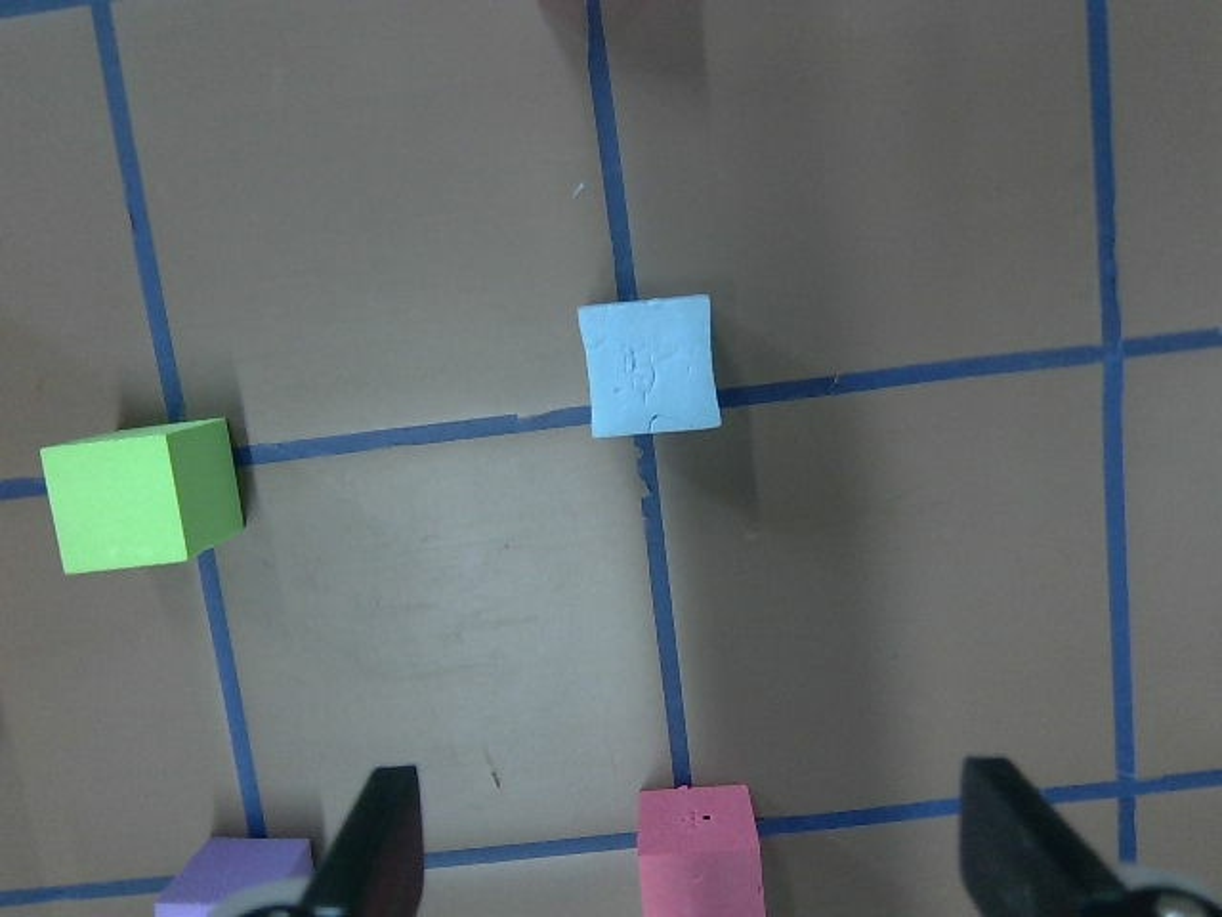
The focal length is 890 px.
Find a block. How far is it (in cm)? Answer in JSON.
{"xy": [142, 497], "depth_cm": 40.7}
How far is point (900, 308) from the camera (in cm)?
44.6
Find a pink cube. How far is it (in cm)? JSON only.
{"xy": [697, 839], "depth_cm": 44.1}
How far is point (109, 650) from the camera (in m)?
0.48
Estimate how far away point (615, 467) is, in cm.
46.2
